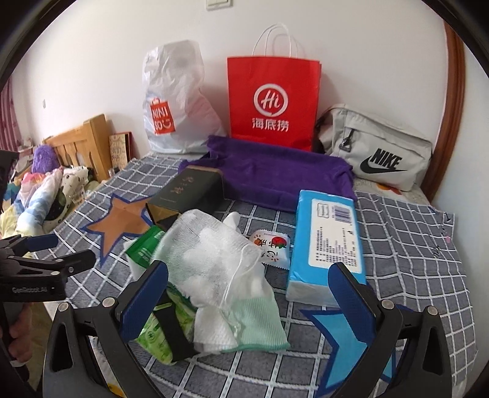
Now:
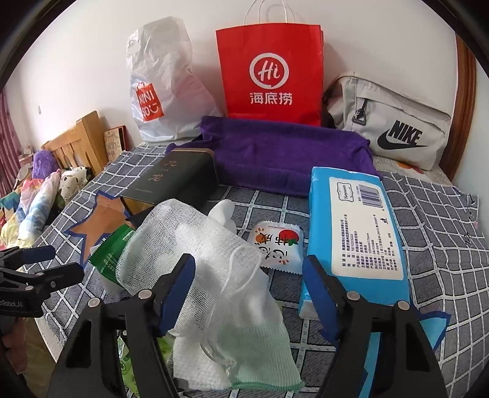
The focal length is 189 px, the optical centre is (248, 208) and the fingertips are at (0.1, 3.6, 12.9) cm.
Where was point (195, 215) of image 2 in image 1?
[215, 222]
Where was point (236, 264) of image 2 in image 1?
[245, 255]
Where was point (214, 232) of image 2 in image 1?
[229, 234]
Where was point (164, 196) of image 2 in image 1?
[186, 206]
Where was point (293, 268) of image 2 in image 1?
[282, 265]
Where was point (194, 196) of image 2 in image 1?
[206, 207]
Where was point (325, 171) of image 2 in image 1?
[310, 194]
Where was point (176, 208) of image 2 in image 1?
[199, 216]
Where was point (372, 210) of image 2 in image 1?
[342, 225]
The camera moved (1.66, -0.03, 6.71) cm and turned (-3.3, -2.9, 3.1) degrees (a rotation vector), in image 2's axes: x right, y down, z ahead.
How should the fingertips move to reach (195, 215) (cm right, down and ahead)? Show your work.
Match in image 1: (215, 222)
Lens distortion: small
With the camera's turn undone = (215, 222) rotated by (3.3, 2.9, -3.1) degrees = (225, 213)
Shift in x = 225 - 195 = 30 px
Pixels from centre = 225 - 248 = -23 px
Depth = (focal length × move right - pixels from centre × move ahead) / shift = (189 × 1.66 - (-23) × 6.71) / 30 = (313.74 - (-154.33)) / 30 = 468.07 / 30 = 15.6 cm
Right of the camera = (x - centre x) × depth / focal length = (195 - 248) × 15.6 / 189 = -4.4 cm
Down from the camera = (y - centre y) × depth / focal length = (215 - 208) × 15.6 / 189 = 0.6 cm
Offset = (right, down, depth) - fingertips = (-4.4, 0.6, 15.6) - (0.1, 3.6, 12.9) = (-4.5, -3.0, 2.7) cm
Between the fingers? no
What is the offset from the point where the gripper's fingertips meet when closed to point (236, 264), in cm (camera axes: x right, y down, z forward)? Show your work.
Match in image 1: (245, 255)
Lens distortion: small
With the camera's turn undone = (245, 255) rotated by (3.3, 2.9, -3.1) degrees = (257, 243)
Shift in x = 257 - 236 = 21 px
Pixels from centre = 257 - 248 = 9 px
Depth = (focal length × move right - pixels from centre × move ahead) / shift = (189 × 1.66 - 9 × 6.71) / 21 = (313.74 - 60.39) / 21 = 253.35 / 21 = 12.1 cm
Right of the camera = (x - centre x) × depth / focal length = (236 - 248) × 12.1 / 189 = -0.8 cm
Down from the camera = (y - centre y) × depth / focal length = (264 - 208) × 12.1 / 189 = 3.6 cm
Offset = (right, down, depth) - fingertips = (-0.8, 3.6, 12.1) - (0.1, 3.6, 12.9) = (-0.9, 0.0, -0.8) cm
Between the fingers? yes
